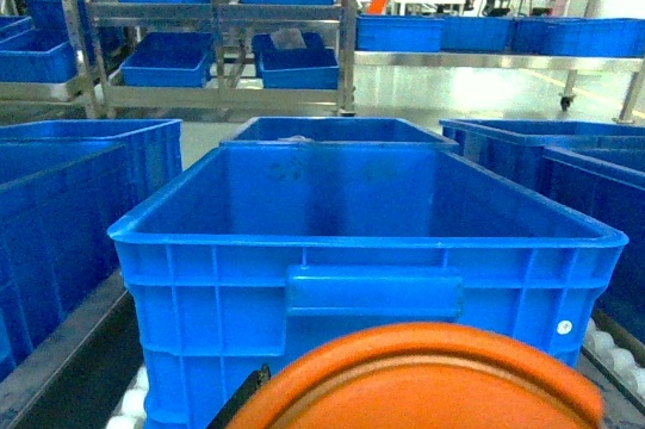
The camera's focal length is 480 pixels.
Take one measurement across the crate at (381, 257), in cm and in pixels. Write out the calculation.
True size ≈ 31.5 cm
Opposite edges: (137, 311), (581, 214)
Apparent size = sqrt((581 - 137)^2 + (311 - 214)^2) = 454 px
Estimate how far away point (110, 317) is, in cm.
49.7
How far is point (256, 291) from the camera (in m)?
0.293
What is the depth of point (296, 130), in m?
1.098
